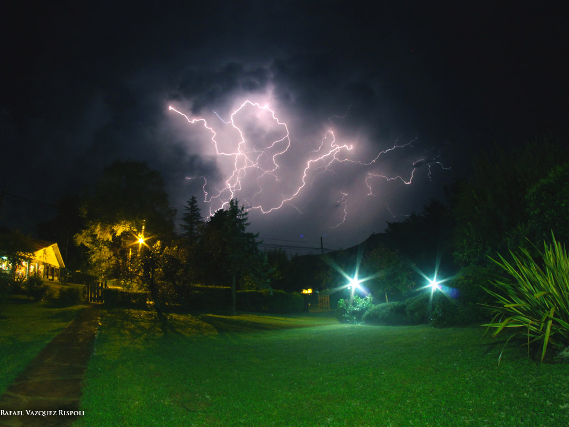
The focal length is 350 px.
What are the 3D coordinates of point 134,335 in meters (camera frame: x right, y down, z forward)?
(-4.71, 3.84, 10.88)

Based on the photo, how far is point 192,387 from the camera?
550 cm

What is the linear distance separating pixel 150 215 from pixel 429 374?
98.8 feet

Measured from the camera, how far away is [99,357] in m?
7.48

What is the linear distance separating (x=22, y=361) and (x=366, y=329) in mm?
10087

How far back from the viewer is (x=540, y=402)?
3.89 meters

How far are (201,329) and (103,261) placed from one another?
17.7 meters

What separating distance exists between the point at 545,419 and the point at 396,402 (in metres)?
1.48

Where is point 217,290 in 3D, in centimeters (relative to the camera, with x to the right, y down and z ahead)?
(-519, 589, 2688)

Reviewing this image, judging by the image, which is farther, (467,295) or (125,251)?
(125,251)

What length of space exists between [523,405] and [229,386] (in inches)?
153

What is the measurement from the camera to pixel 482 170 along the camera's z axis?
66.8ft

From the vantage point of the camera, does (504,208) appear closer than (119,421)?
No

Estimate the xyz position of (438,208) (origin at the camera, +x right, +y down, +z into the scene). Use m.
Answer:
(15.71, -0.50, 36.58)

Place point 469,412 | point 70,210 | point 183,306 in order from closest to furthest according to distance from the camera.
point 469,412 → point 183,306 → point 70,210

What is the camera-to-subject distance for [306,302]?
34936mm

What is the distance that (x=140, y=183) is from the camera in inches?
1247

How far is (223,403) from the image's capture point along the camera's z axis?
476 centimetres

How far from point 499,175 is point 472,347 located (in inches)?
609

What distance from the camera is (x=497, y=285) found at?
7.30 m

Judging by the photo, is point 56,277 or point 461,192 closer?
point 461,192

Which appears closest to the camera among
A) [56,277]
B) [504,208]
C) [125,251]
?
[125,251]

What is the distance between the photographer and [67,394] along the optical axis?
16.4ft
